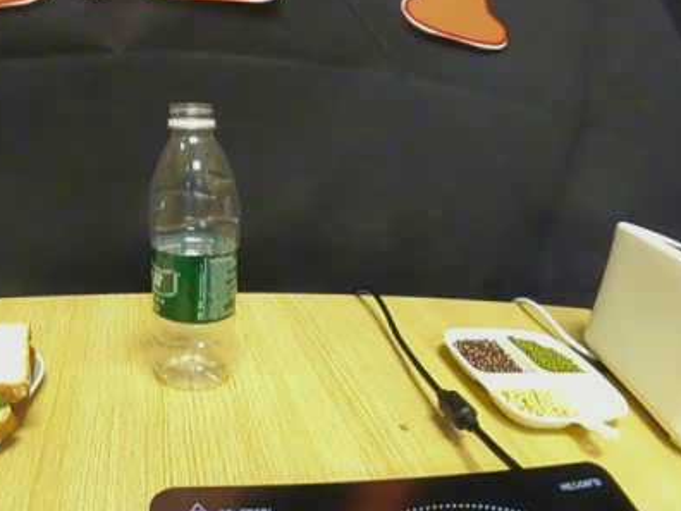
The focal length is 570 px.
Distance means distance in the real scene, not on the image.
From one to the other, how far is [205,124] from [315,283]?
352 mm

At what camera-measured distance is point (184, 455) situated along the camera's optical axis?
32.9 centimetres

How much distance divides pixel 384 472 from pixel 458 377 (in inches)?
6.75

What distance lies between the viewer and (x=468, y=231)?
2.450 feet

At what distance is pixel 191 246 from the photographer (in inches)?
14.84

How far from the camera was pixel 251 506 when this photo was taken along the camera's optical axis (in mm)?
231

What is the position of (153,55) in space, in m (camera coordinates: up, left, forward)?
(0.253, 0.168, 0.547)

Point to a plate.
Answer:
(35, 382)

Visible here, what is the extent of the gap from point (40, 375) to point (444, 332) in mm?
409

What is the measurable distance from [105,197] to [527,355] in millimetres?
484

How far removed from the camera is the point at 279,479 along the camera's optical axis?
0.319 metres

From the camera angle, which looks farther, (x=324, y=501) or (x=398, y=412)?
(x=398, y=412)

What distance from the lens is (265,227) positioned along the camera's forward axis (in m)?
0.648

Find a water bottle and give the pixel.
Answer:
(195, 252)

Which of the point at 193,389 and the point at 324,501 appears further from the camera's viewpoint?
the point at 193,389

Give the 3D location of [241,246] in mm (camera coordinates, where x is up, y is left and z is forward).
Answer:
(10, 116, 643)

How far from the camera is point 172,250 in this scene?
37.6 centimetres

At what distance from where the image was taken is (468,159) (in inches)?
28.11

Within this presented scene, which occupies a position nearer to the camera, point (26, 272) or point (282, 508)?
point (282, 508)
